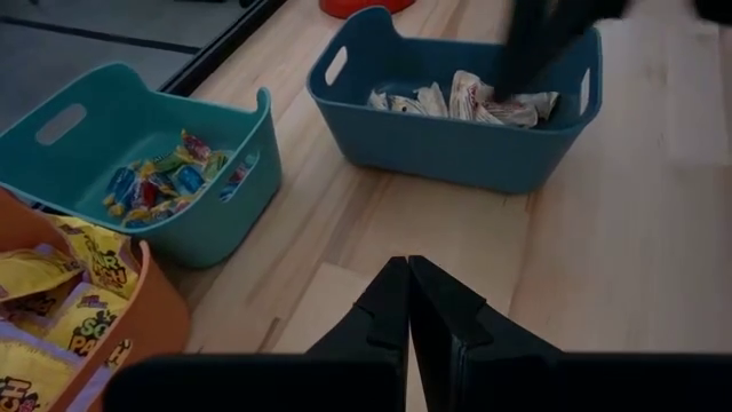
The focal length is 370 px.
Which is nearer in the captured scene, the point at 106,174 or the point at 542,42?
the point at 542,42

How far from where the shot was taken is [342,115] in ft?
0.890

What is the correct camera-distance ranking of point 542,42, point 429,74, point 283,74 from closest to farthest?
point 542,42 < point 429,74 < point 283,74

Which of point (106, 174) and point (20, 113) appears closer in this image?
point (106, 174)

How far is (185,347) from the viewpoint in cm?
25.3

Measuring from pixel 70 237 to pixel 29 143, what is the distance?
4.91 inches

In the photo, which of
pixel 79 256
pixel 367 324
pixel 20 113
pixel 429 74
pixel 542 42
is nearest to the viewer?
pixel 367 324

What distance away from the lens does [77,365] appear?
208mm

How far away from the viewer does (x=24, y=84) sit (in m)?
2.177

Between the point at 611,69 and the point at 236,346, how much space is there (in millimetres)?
423

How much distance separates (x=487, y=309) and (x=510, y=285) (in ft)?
0.645

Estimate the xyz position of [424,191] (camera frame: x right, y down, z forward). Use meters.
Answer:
(0.047, -0.014, 0.307)

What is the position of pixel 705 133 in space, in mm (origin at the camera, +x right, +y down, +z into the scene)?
(281, -63, 306)

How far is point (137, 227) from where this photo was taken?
300 millimetres

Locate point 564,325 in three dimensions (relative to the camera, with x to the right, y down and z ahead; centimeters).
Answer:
(12.3, 7.3, 23.1)

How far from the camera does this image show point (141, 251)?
0.228 metres

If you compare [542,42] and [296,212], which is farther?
[296,212]

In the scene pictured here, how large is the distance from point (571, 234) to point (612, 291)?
47 millimetres

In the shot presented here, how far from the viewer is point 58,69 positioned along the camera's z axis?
2241 mm

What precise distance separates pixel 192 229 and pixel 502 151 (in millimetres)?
210

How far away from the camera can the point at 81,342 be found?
0.771 ft

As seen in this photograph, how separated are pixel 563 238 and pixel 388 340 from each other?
248 millimetres

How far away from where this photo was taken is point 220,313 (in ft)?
0.869
